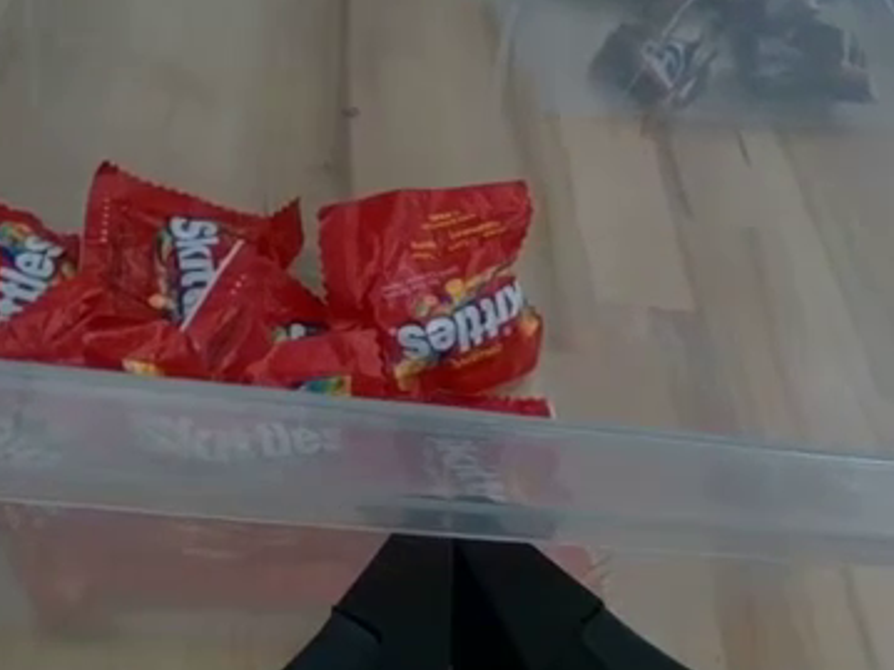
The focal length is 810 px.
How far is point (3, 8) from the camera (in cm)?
31.8
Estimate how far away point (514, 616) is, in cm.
7.3
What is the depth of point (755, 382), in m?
0.296
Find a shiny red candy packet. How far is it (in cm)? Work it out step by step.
Pixel: (417, 245)
Endpoints: (423, 189), (440, 390)
Apparent size = sqrt((440 - 423)**2 + (390 - 189)**2) = 202 px
Actual size ~ 6.0 cm
Distance from the camera = focal length * actual size / apparent size = 810 * 6.0 / 202 = 24.1 cm
